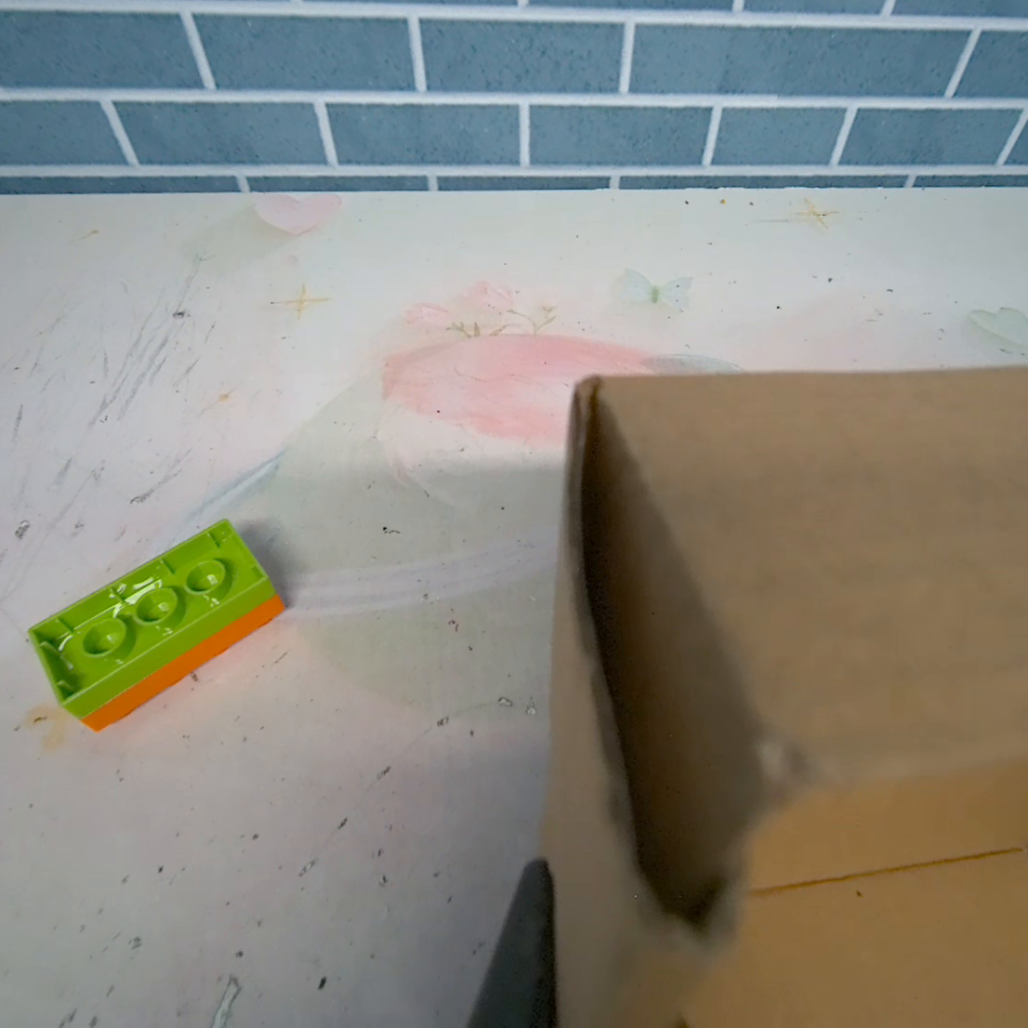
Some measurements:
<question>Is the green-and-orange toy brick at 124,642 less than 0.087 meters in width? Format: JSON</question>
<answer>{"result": true}</answer>
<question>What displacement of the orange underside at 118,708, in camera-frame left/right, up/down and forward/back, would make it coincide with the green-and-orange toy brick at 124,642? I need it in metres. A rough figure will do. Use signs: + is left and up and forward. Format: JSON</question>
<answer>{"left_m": 0.00, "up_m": 0.02, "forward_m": 0.00}</answer>
